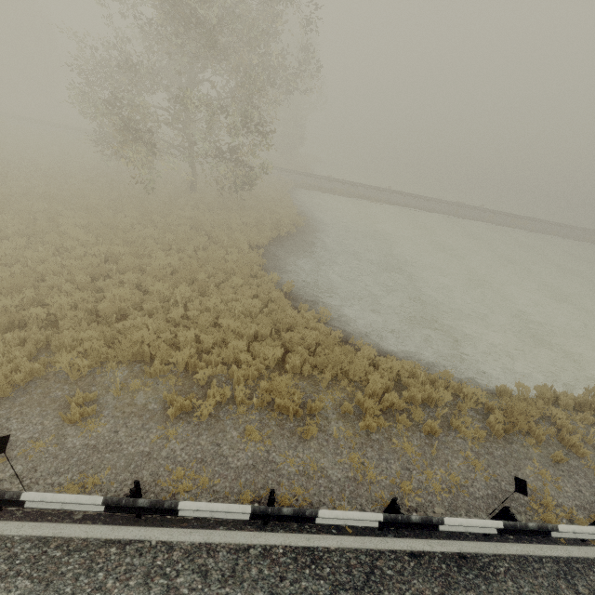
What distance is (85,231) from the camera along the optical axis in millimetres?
12969

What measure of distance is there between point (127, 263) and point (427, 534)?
11.5 m

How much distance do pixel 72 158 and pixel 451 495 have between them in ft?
95.3

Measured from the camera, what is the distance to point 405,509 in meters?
5.59

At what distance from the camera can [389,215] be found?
29203 mm

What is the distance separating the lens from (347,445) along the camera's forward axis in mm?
6508

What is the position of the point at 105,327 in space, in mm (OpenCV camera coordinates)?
(-5031, 792, 7797)

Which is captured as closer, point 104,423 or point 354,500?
point 354,500

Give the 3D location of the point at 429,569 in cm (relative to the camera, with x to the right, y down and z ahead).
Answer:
(210, 432, 473)

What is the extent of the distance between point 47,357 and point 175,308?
3.31 meters

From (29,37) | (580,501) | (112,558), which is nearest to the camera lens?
(112,558)

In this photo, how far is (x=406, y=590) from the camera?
4.44m

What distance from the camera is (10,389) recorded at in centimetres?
580

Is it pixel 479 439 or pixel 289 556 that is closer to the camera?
pixel 289 556

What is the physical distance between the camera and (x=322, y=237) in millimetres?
18828

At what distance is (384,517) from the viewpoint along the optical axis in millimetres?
4504

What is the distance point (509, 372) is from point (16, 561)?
13.2 meters

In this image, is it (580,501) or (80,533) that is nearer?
(80,533)

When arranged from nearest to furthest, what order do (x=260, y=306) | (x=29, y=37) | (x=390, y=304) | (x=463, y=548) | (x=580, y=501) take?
(x=463, y=548) → (x=580, y=501) → (x=260, y=306) → (x=390, y=304) → (x=29, y=37)

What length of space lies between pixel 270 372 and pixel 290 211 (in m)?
15.1

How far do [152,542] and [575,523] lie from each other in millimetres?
7884

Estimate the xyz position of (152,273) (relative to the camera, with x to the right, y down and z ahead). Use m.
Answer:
(-5.29, -0.86, 10.82)
